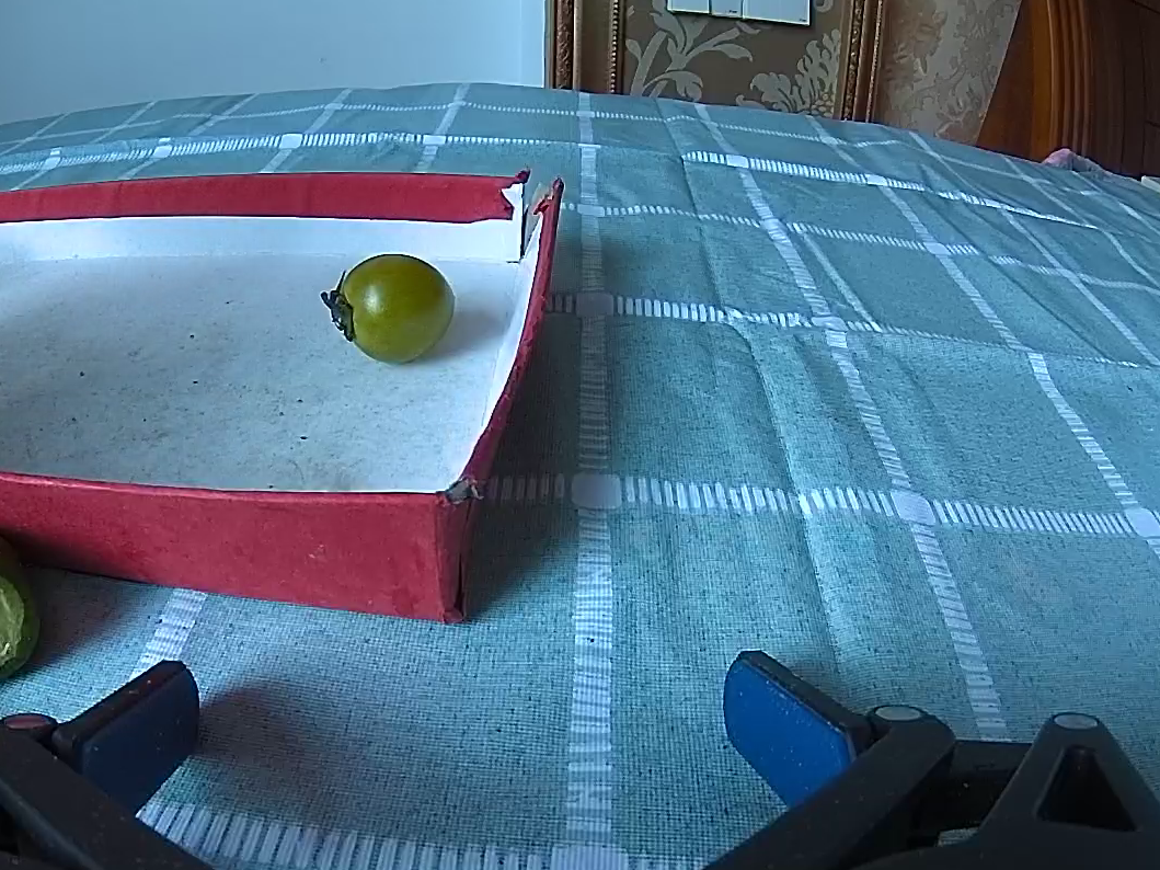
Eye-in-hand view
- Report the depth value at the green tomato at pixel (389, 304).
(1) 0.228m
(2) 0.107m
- 1
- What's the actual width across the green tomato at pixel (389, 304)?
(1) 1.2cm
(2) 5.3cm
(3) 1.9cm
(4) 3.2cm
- 4
